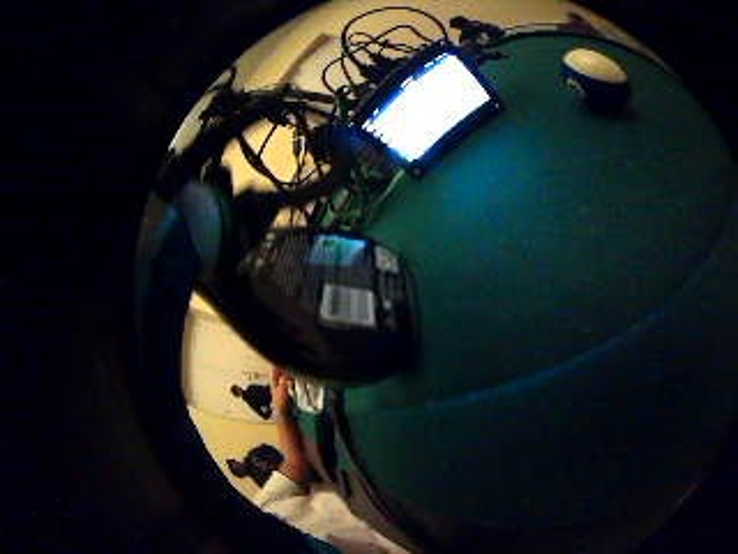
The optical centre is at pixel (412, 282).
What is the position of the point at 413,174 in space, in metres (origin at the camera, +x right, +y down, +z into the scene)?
(0.001, -0.131, 0.189)

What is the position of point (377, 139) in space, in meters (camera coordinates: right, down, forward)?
(-0.040, -0.159, 0.155)

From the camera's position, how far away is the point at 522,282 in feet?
0.221

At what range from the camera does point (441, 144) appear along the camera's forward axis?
6.29 inches

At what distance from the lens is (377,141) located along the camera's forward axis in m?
0.156

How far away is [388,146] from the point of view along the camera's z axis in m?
0.164

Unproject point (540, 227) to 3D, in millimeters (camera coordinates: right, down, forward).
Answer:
(59, -26, 66)

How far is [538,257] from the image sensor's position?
2.53 inches

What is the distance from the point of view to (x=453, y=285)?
102 mm

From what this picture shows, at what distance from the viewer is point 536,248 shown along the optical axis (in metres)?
0.066

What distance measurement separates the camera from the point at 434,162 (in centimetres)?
17.4

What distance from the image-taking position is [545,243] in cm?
6.3
